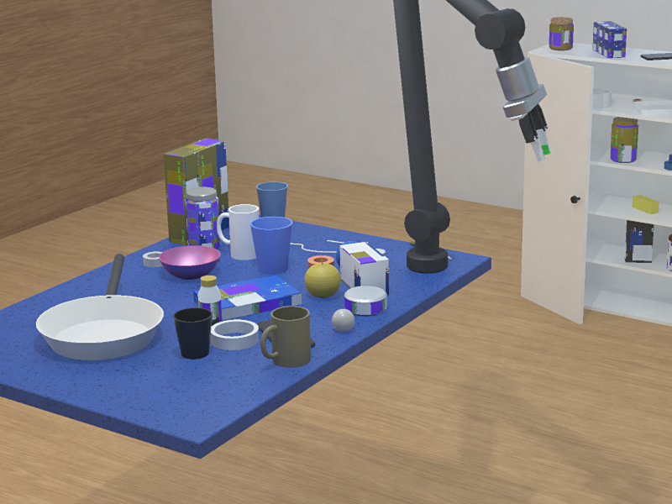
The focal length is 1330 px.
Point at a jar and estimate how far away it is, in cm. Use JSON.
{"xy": [202, 217], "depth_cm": 297.5}
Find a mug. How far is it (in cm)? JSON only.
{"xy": [288, 337], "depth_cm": 238.1}
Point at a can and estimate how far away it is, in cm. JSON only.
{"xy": [365, 301], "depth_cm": 261.4}
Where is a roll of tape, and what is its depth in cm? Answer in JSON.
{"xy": [152, 259], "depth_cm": 291.7}
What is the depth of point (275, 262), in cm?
285.2
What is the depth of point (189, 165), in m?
3.006
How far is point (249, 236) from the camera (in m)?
2.941
